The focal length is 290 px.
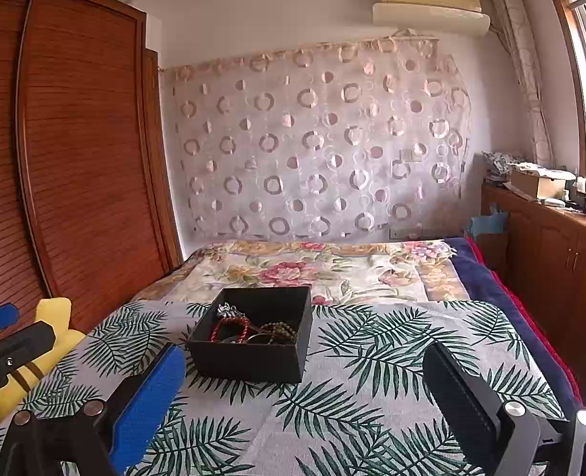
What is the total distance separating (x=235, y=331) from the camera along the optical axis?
38.2cm

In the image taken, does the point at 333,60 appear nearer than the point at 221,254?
No

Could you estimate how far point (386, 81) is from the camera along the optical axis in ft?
5.976

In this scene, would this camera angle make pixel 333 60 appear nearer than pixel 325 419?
No

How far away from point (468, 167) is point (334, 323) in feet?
6.718

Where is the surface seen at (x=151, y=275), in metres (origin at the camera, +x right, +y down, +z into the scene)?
(-0.704, 0.173, 1.332)

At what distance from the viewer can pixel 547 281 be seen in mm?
1087

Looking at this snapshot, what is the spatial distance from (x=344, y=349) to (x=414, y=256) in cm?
107.5

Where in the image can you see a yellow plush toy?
(62, 348)

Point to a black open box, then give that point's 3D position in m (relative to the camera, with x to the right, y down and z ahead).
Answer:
[253, 356], at (-0.042, 0.123, 0.289)

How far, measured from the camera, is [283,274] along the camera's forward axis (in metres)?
1.282

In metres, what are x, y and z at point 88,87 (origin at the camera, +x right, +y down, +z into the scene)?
(-0.830, -0.635, 0.863)

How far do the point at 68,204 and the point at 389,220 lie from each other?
2.007 meters

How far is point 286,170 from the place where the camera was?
2.153 metres

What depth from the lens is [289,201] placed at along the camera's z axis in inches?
87.39

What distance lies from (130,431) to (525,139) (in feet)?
8.050

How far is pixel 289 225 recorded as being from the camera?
227.7 cm

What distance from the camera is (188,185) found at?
231.4cm

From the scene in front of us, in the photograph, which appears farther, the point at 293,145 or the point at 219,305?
the point at 293,145

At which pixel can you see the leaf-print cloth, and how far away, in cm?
(354, 444), 20.9 cm
